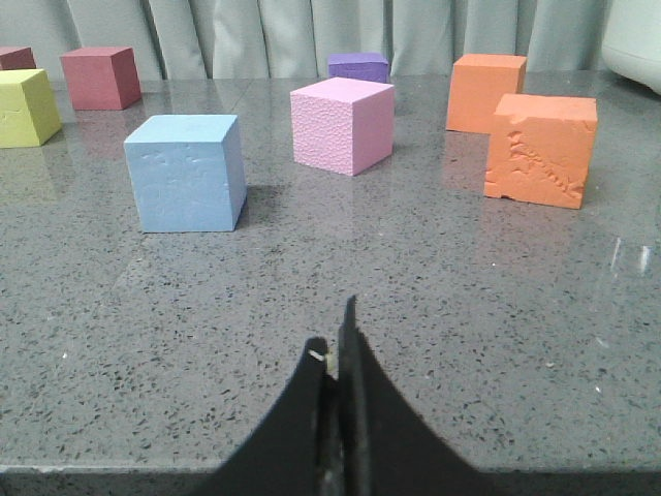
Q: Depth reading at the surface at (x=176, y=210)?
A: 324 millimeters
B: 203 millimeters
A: A
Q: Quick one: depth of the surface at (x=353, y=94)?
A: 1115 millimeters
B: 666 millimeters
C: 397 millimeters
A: C
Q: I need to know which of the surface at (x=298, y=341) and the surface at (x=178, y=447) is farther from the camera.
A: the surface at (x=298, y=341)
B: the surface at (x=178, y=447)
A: A
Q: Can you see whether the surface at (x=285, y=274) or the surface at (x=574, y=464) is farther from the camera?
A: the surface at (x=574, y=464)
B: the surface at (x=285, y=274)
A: B
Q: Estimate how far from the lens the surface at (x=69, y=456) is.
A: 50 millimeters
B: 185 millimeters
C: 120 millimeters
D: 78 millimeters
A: B
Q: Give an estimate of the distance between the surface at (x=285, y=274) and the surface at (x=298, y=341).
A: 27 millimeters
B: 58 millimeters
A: B
